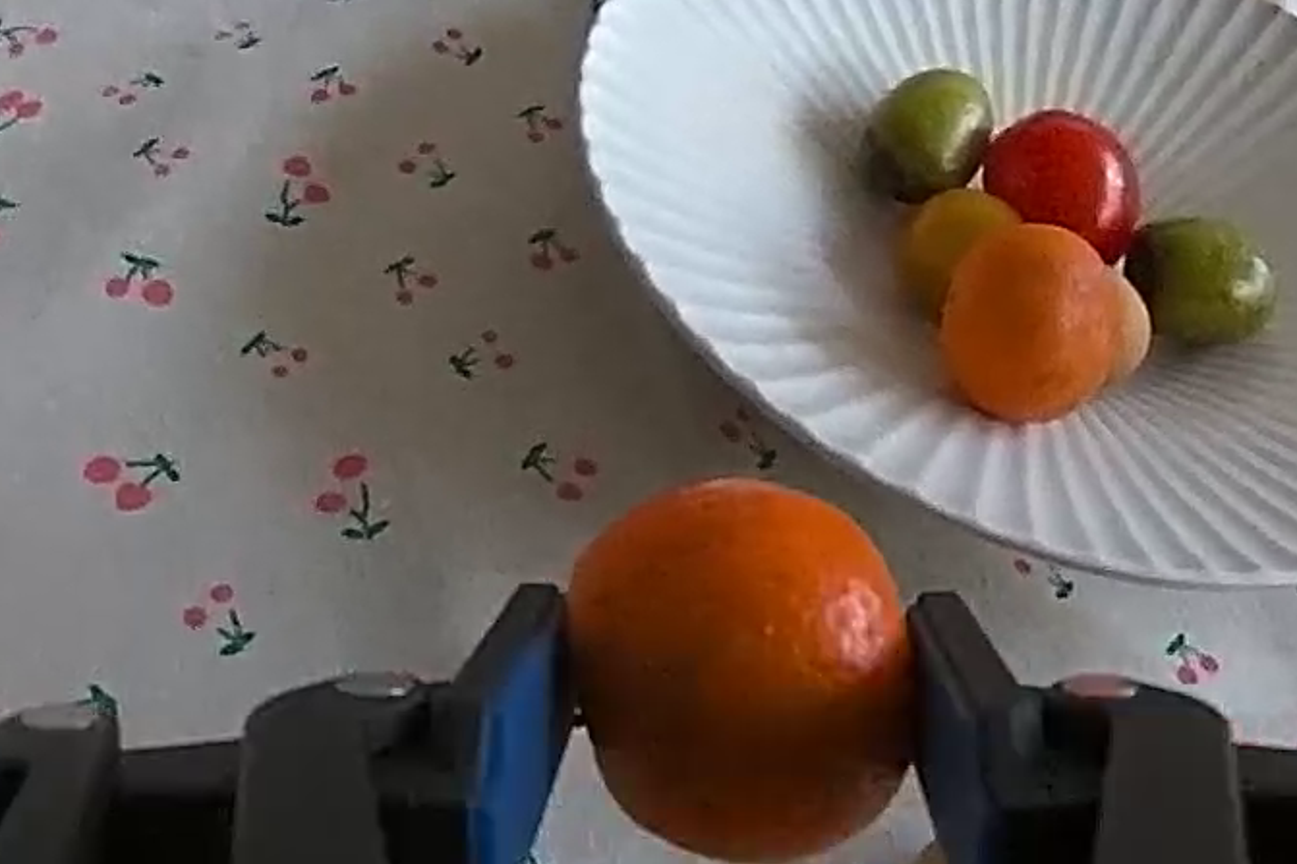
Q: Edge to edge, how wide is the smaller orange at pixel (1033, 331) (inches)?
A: 1.4in, roughly.
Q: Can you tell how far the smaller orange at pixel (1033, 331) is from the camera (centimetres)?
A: I'd say 26.1cm.
